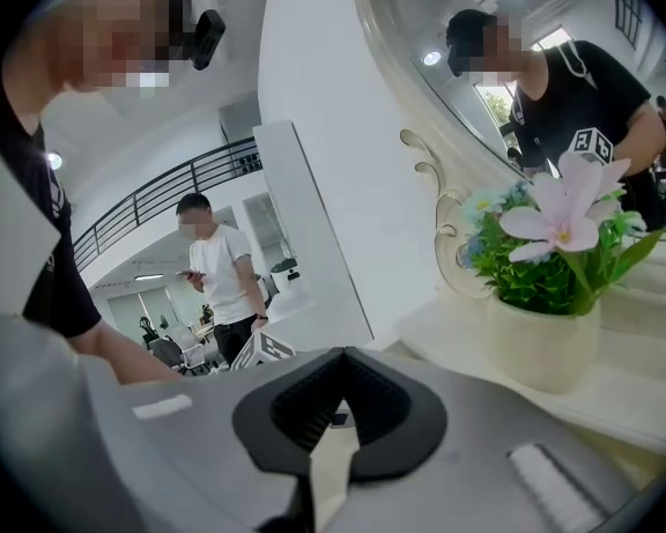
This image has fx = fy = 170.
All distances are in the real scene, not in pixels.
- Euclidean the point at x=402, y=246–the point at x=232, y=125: 485.2 centimetres
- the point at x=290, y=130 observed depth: 93.9 centimetres
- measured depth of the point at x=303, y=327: 104.0 centimetres
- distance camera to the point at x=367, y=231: 62.1 centimetres
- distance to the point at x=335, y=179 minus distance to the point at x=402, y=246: 26.1 centimetres
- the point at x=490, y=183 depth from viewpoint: 14.2 centimetres
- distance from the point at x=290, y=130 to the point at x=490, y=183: 121.0 centimetres
